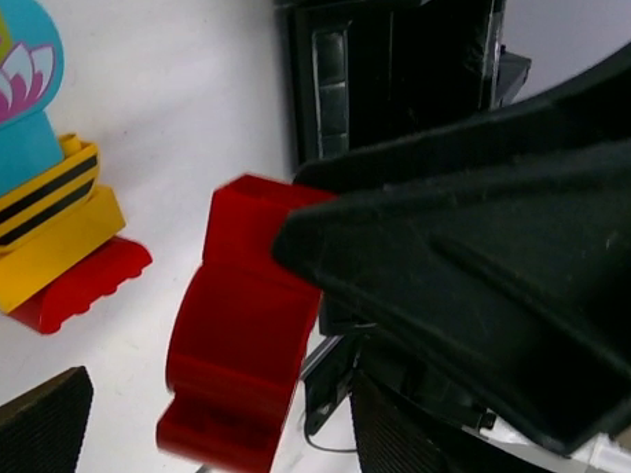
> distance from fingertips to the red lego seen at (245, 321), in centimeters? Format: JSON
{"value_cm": 2.7}
